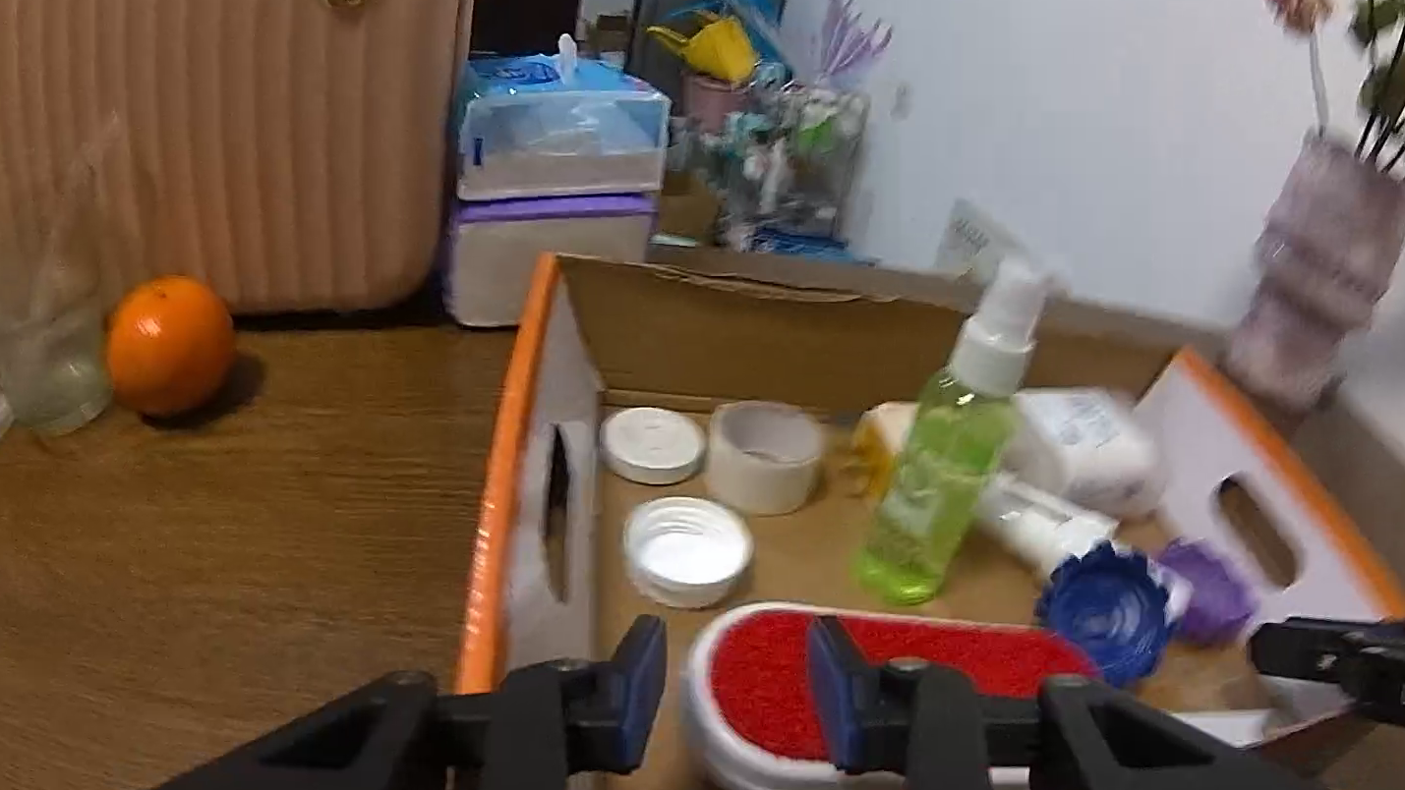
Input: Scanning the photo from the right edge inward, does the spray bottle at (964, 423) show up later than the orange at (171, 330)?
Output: No.
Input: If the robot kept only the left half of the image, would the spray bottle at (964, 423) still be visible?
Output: No.
